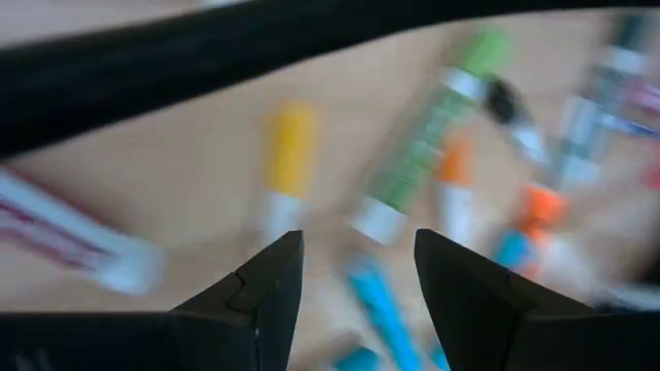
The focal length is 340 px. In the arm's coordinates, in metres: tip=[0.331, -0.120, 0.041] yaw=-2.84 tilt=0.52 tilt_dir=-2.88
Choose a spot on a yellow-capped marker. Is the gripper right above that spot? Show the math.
Yellow-capped marker: at (286, 166)
Spot straight below the gripper: (300, 197)
Offset right in the picture ~ -0.007 m
Offset up in the picture ~ 0.016 m
Picture right, in the arm's axes = (cos(yaw), sin(yaw)) = (cos(-2.84), sin(-2.84)) = (-0.955, -0.297)
Picture up, in the arm's axes = (-sin(yaw), cos(yaw)) = (0.297, -0.955)
Move = offset right * picture right + offset up * picture up = -0.007 * (-0.955, -0.297) + 0.016 * (0.297, -0.955) = (0.011, -0.013) m
Goal = tip + move = (0.331, -0.120) + (0.011, -0.013) = (0.342, -0.133) m
Distance to move = sqrt(0.011**2 + (-0.013)**2) = 0.017 m
Lined up (within 0.02 m)? 0.017 < 0.02, so yes
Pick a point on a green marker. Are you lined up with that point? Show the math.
Green marker: at (428, 145)
Spot straight below the gripper: (300, 197)
Offset right in the picture ~ 0.062 m
Offset up in the picture ~ 0.018 m
Picture right, in the arm's axes = (cos(yaw), sin(yaw)) = (cos(-2.84), sin(-2.84)) = (-0.955, -0.297)
Picture up, in the arm's axes = (-sin(yaw), cos(yaw)) = (0.297, -0.955)
Move = offset right * picture right + offset up * picture up = 0.062 * (-0.955, -0.297) + 0.018 * (0.297, -0.955) = (-0.054, -0.036) m
Goal = tip + move = (0.331, -0.120) + (-0.054, -0.036) = (0.277, -0.156) m
Distance to move = sqrt((-0.054)**2 + (-0.036)**2) = 0.065 m
Lined up (within 0.02 m)? 0.065 >= 0.02, so no
